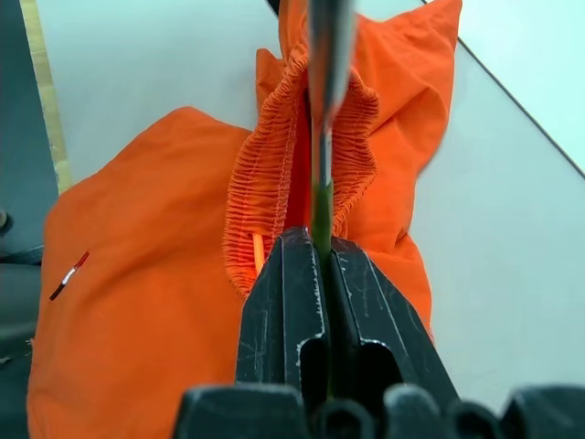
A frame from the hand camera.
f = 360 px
From the camera's point of view, how much farther is the table at 513,229 than the spot at pixel 147,356 (cm)?
About 7.7 cm
nearer the camera? the spot at pixel 434,101 or the orange shorts at 155,301
The orange shorts at 155,301
Would you say the spot at pixel 558,174 sits under 20 cm away from the camera?
No
